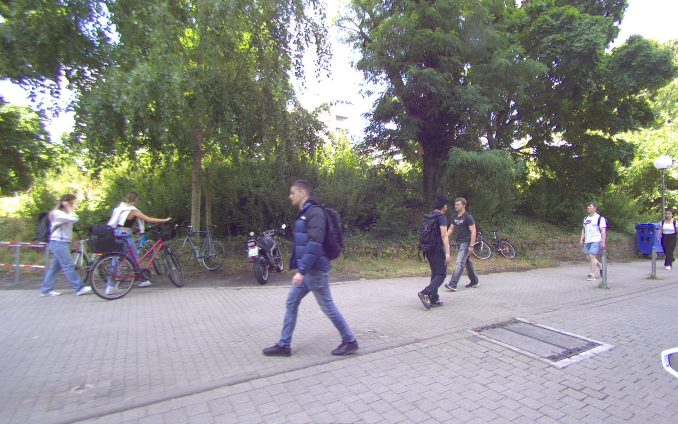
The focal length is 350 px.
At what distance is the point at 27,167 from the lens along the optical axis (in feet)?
46.3

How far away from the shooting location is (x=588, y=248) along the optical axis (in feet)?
28.7

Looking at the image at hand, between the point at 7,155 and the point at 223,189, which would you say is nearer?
the point at 223,189

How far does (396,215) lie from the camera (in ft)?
35.7

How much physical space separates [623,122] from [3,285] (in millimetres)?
17659

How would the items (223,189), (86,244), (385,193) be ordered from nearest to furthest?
(86,244), (223,189), (385,193)

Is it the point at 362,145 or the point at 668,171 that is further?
the point at 668,171

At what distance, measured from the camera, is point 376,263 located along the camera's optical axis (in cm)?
935

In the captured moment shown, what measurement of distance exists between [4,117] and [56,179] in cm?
343

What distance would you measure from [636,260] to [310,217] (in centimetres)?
1371

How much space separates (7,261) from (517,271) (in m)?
12.0

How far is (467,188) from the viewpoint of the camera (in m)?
13.4

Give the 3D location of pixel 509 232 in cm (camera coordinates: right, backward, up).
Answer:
(593, -1232, -60)

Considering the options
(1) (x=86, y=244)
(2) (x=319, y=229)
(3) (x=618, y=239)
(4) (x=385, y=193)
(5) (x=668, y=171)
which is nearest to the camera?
(2) (x=319, y=229)

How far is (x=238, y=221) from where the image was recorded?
1025 cm

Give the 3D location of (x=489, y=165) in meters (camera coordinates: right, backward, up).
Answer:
(4.05, -9.50, 1.29)

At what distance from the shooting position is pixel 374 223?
11.3m

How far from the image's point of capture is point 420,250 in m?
5.54

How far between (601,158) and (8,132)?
21.6m

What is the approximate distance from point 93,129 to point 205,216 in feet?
9.52

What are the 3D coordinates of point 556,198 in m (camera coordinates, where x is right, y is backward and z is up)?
(8.58, -13.89, 0.63)

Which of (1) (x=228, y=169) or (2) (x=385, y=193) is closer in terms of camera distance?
(1) (x=228, y=169)

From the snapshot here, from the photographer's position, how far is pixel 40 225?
224 inches
